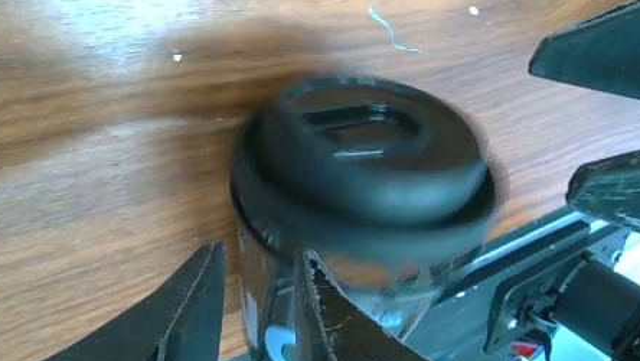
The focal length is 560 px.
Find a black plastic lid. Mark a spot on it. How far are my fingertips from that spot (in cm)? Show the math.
Where the fingertips would meet: pixel (257, 256), depth: about 14.8 cm
Black plastic lid: pixel (363, 166), depth: about 14.7 cm
Ahead = object depth - fingertip depth = 14.7 - 14.8 = -0.1 cm
Right of the fingertips: about 2.8 cm
Down from the fingertips: about -2.4 cm
Total distance = sqrt(ahead^2 + right^2 + down^2) = sqrt((-0.1)^2 + 2.8^2 + (-2.4)^2) = 3.7 cm
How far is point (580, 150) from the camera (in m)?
0.405
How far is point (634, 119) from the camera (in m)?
0.438
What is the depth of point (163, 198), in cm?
20.7
